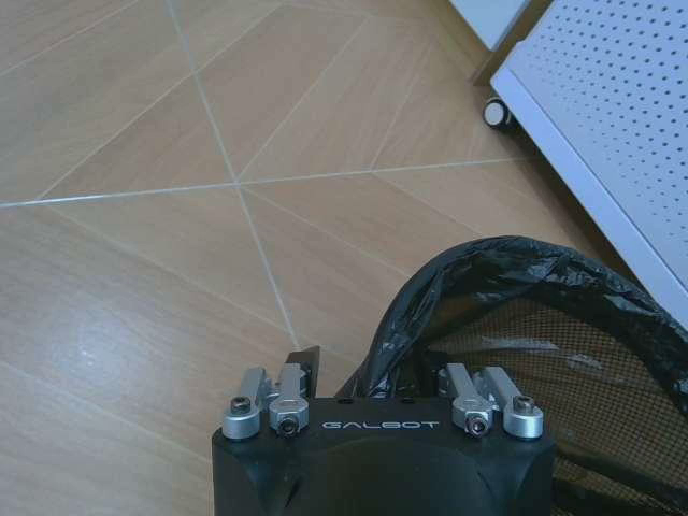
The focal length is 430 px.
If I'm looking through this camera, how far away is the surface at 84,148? 0.471 meters
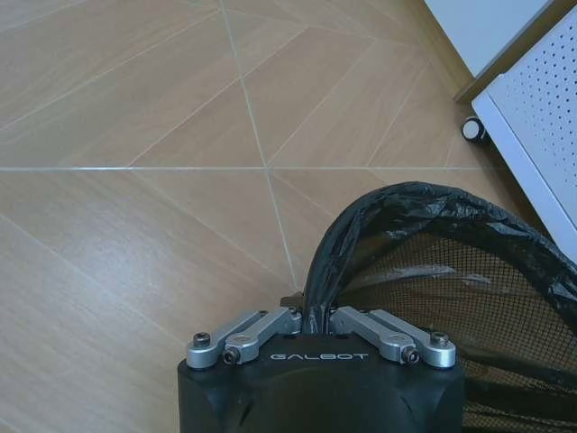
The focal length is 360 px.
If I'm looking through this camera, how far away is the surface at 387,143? 0.710 meters
